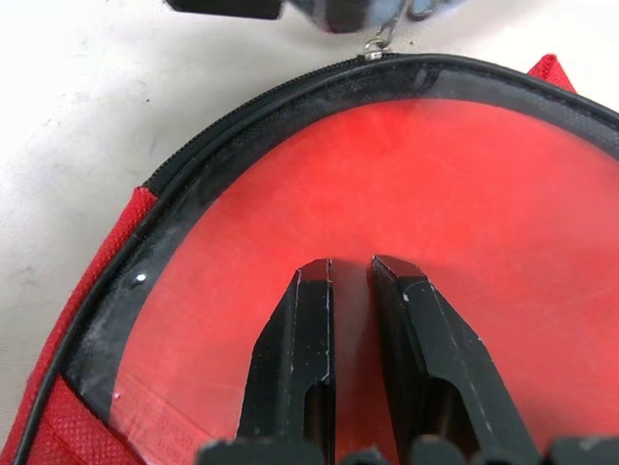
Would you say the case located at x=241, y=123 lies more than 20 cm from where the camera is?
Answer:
No.
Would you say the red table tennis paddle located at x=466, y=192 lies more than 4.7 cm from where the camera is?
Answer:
Yes.
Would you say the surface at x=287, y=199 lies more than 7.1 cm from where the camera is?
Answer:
Yes.
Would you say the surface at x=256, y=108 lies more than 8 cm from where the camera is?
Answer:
Yes.
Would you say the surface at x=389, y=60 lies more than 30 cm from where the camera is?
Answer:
No.
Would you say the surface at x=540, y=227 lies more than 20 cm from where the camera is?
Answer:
No.
